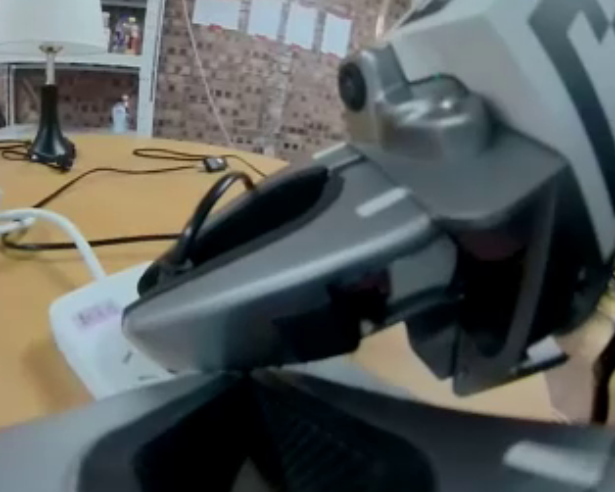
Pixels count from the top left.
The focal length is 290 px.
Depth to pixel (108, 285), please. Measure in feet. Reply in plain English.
In camera coordinates, pixel (108, 285) has a depth of 0.4 feet.
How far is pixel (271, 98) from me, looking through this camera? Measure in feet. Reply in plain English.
The depth at pixel (271, 98) is 5.8 feet.
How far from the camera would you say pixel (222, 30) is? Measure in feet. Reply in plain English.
In this image, the depth of pixel (222, 30) is roughly 4.6 feet.
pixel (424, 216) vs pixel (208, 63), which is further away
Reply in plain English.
Given pixel (424, 216) and pixel (208, 63), the farther one from the lens is pixel (208, 63).
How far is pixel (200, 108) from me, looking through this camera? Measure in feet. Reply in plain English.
Along the camera's viewing axis, pixel (200, 108) is 5.2 feet out.
